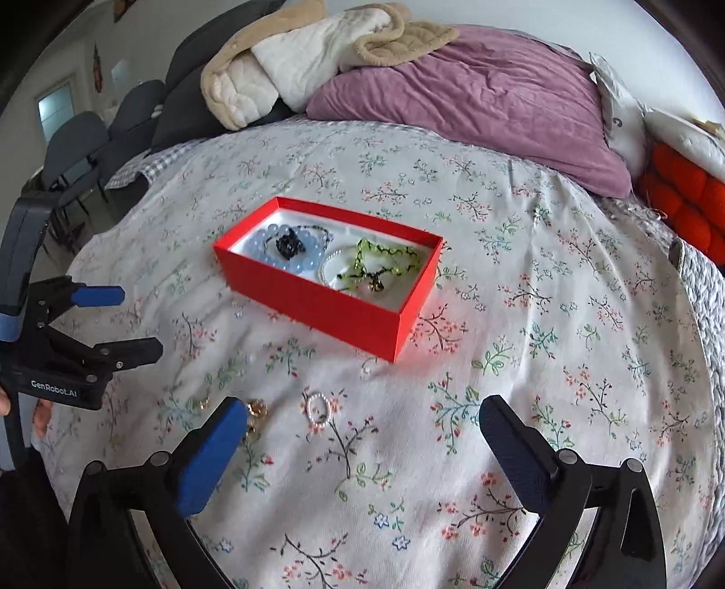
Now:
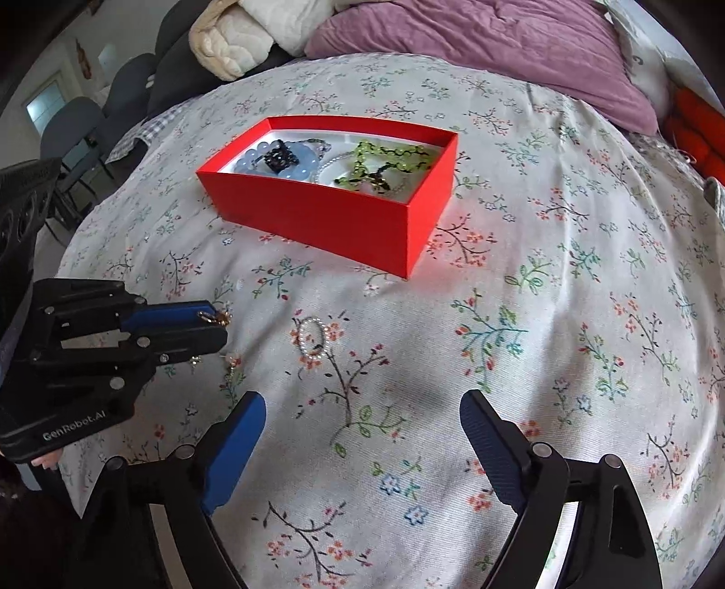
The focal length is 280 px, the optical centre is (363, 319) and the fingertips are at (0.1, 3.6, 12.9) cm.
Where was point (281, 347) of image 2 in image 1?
[292, 415]
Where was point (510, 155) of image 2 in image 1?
[486, 243]
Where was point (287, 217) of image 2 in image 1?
[295, 303]
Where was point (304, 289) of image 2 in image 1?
[310, 369]
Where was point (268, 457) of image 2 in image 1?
[284, 501]
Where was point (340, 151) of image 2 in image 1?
[341, 243]
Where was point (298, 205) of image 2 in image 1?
[306, 298]
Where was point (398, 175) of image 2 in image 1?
[391, 277]
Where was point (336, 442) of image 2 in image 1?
[339, 490]
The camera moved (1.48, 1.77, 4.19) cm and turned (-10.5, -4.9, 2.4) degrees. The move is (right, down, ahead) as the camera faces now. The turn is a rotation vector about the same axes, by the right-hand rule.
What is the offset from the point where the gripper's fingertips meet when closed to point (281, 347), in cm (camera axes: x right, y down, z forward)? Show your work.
In image 1: (292, 415)
Lens distortion: small
Without the rotation = (292, 415) rotated by (10.5, 4.9, -2.4) degrees = (322, 362)
Disparity in x = 322 - 281 = 41 px
Pixels from centre = 322 - 363 = -41 px
Depth = (focal length * move right - pixels from centre * move ahead) / disparity = (280 * 1.48 - (-41) * 4.19) / 41 = (414.4 - (-171.79)) / 41 = 586.19 / 41 = 14.3 cm
Right of the camera = (x - centre x) * depth / focal length = (281 - 363) * 14.3 / 280 = -4.2 cm
Down from the camera = (y - centre y) * depth / focal length = (347 - 319) * 14.3 / 280 = 1.4 cm
Offset = (right, down, depth) - fingertips = (-4.2, 1.4, 14.3) - (0.1, 3.6, 12.9) = (-4.3, -2.2, 1.4) cm
Between the fingers? no
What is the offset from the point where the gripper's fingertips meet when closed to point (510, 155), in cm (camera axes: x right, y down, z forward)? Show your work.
In image 1: (486, 243)
Lens distortion: too large to triangulate
Estimated depth ≈ 20.7 cm
Right of the camera ≈ 14.1 cm
Down from the camera ≈ -15.7 cm
Offset = (right, down, depth) - fingertips = (14.1, -15.7, 20.7) - (0.1, 3.6, 12.9) = (14.0, -19.3, 7.8) cm
Between the fingers? no
